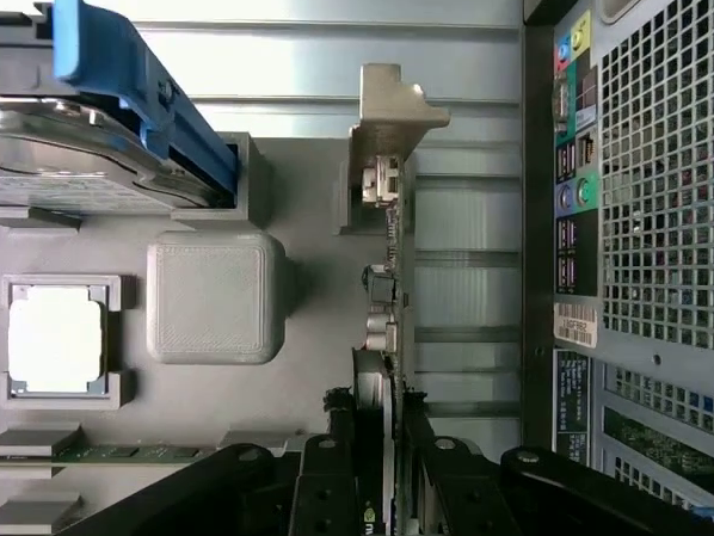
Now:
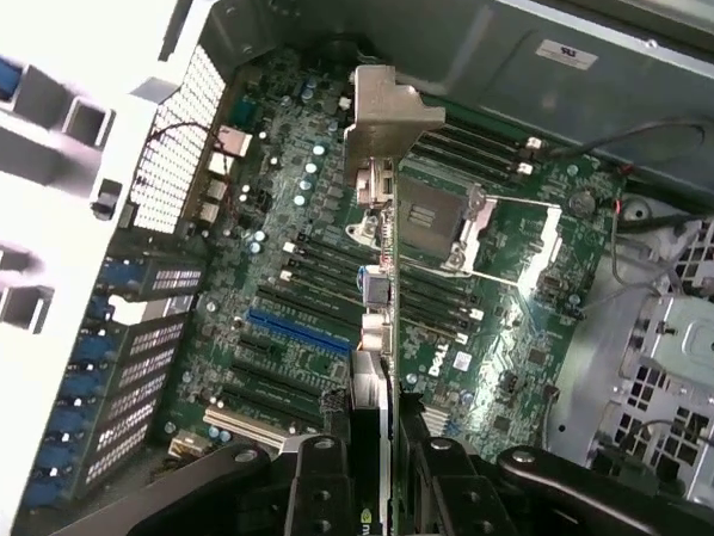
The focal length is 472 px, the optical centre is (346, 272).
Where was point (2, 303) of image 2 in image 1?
hidden
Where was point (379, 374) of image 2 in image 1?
moved
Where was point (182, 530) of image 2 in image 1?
on the gripper
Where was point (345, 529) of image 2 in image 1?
on the gripper
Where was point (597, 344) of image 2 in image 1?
out of view
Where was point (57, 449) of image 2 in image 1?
out of view
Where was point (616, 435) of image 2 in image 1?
out of view
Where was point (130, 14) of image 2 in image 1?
[320, 15]
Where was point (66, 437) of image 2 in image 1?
out of view
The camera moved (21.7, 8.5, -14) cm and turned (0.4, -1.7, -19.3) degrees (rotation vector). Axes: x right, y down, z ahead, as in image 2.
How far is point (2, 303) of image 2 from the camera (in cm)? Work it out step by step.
In image 1: hidden, so can't triangulate
Depth ≈ 34.3 cm
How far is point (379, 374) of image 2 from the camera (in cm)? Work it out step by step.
In image 1: it moved, so can't triangulate
Depth ≈ 14.6 cm
